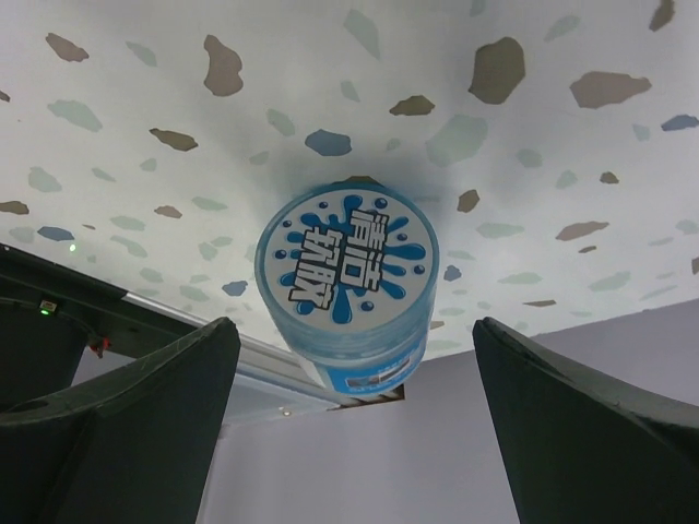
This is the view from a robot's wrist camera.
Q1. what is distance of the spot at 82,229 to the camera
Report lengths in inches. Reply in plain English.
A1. Around 7.8 inches.

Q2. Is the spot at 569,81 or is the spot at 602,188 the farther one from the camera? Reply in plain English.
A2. The spot at 602,188 is the more distant one.

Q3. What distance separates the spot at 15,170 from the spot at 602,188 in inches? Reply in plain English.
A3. Somewhere around 8.9 inches.

